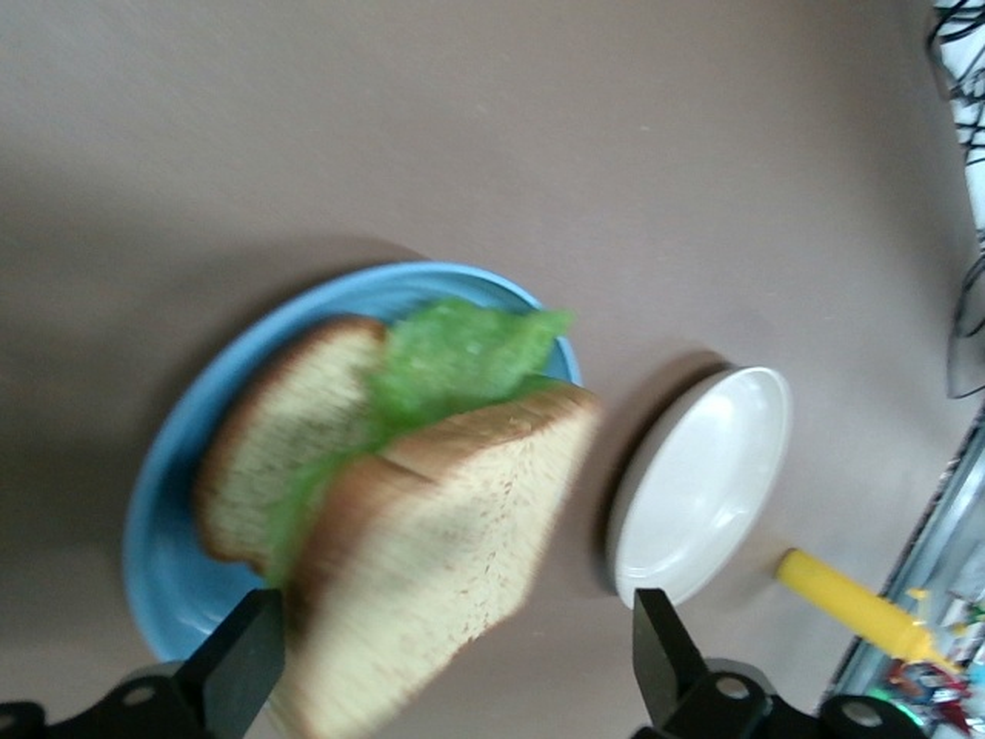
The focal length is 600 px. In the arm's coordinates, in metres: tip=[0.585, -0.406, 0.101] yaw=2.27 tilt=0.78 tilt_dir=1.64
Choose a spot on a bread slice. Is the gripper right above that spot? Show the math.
Bread slice: at (302, 408)
Where the gripper would land: (431, 570)
Error right in the picture ≈ -0.006 m
Error up in the picture ≈ 0.023 m
Picture right, in the arm's axes = (cos(yaw), sin(yaw)) = (cos(2.27), sin(2.27)) = (-0.644, 0.765)
Picture up, in the arm's axes = (-sin(yaw), cos(yaw)) = (-0.765, -0.644)
Move = error right · picture right + error up · picture up = -0.006 · (-0.644, 0.765) + 0.023 · (-0.765, -0.644) = (-0.014, -0.019) m
Goal = tip + move = (0.585, -0.406) + (-0.014, -0.019) = (0.571, -0.425) m
Distance to move = √((-0.014)² + (-0.019)²) = 0.024 m
Lined up (within 0.02 m)? 0.024 ≥ 0.02, so no
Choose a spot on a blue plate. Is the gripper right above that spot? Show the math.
Blue plate: at (182, 591)
Where the gripper would land: (431, 570)
Error right in the picture ≈ -0.059 m
Error up in the picture ≈ -0.036 m
Picture right, in the arm's axes = (cos(yaw), sin(yaw)) = (cos(2.27), sin(2.27)) = (-0.644, 0.765)
Picture up, in the arm's axes = (-sin(yaw), cos(yaw)) = (-0.765, -0.644)
Move = error right · picture right + error up · picture up = -0.059 · (-0.644, 0.765) + (-0.036) · (-0.765, -0.644) = (0.066, -0.022) m
Goal = tip + move = (0.585, -0.406) + (0.066, -0.022) = (0.651, -0.428) m
Distance to move = √(0.066² + (-0.022)²) = 0.070 m
Lined up (within 0.02 m)? 0.070 ≥ 0.02, so no
